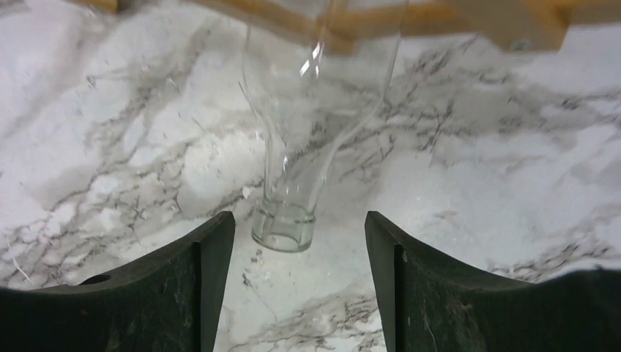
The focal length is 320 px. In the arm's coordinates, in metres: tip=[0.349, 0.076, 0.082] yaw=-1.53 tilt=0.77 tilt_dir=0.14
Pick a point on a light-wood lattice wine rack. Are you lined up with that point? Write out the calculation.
Light-wood lattice wine rack: at (524, 25)
Spot straight below the gripper: (315, 193)
Error right in the image ≈ 0.130 m
Error up in the image ≈ 0.106 m
Image right, in the arm's axes = (cos(yaw), sin(yaw)) = (cos(-1.53), sin(-1.53)) = (0.041, -0.999)
Image up, in the arm's axes = (-sin(yaw), cos(yaw)) = (0.999, 0.041)
Move = error right * image right + error up * image up = 0.130 * (0.041, -0.999) + 0.106 * (0.999, 0.041) = (0.111, -0.126) m
Target = tip + move = (0.349, 0.076) + (0.111, -0.126) = (0.460, -0.050) m
Distance to move = sqrt(0.111^2 + (-0.126)^2) = 0.168 m
Lined up (within 0.02 m)? 0.168 >= 0.02, so no
